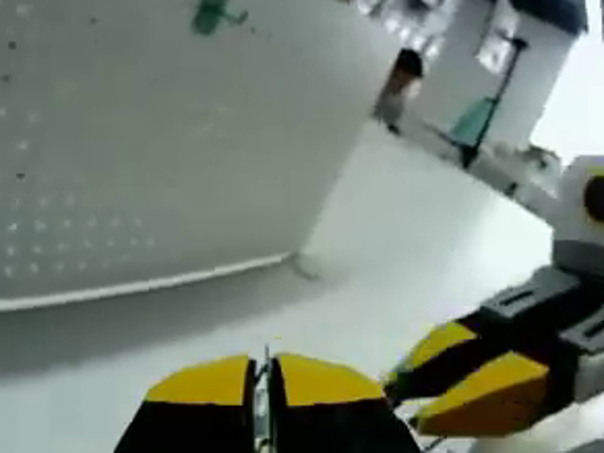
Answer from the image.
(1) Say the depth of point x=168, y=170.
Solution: 39.9 cm
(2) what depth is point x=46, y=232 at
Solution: 33.9 cm
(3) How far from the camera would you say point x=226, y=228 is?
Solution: 52.0 cm
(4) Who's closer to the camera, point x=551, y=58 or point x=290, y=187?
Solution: point x=290, y=187
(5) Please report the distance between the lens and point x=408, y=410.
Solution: 48.3 cm
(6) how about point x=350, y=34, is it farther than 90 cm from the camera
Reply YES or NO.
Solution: NO
